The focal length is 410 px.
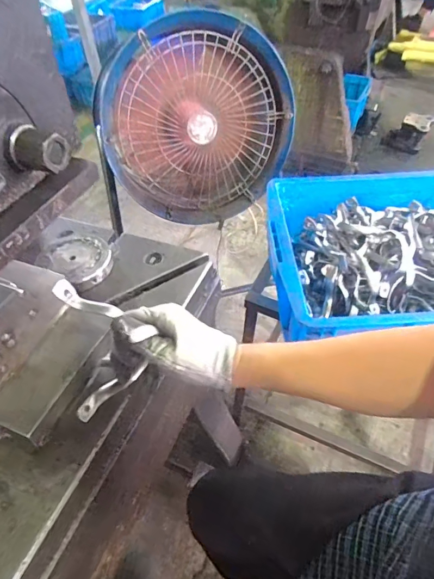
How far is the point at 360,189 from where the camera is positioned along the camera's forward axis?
30.49 inches

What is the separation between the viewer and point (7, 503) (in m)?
0.337

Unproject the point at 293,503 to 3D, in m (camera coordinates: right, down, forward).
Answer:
(0.088, 0.246, 0.474)

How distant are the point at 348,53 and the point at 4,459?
6.204ft

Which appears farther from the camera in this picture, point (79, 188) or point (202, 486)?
point (202, 486)

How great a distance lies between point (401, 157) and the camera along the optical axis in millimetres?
2125

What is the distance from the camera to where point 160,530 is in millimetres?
1008

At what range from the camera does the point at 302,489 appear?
0.483m

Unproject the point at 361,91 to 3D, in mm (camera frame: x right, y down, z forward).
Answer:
(663, -907, 1883)

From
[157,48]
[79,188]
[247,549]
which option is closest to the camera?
[79,188]

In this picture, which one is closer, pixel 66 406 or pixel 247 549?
pixel 66 406

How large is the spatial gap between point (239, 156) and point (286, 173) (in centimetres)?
102.9

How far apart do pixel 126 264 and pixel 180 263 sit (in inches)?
2.74

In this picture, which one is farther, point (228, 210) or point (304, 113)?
point (304, 113)

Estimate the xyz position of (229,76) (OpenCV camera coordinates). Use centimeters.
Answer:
(2.7, -46.9, 90.6)

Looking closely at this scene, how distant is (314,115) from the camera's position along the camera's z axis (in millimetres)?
1733

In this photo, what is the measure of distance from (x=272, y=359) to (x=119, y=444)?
0.586ft

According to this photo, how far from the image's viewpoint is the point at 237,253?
164.2 cm

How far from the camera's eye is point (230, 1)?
173.2 centimetres

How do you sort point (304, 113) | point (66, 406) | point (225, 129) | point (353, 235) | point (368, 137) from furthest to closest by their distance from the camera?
1. point (368, 137)
2. point (304, 113)
3. point (225, 129)
4. point (353, 235)
5. point (66, 406)

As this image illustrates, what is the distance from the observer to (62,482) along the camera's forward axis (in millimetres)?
346

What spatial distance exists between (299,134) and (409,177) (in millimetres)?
1134

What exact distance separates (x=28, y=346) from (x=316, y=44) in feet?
5.657
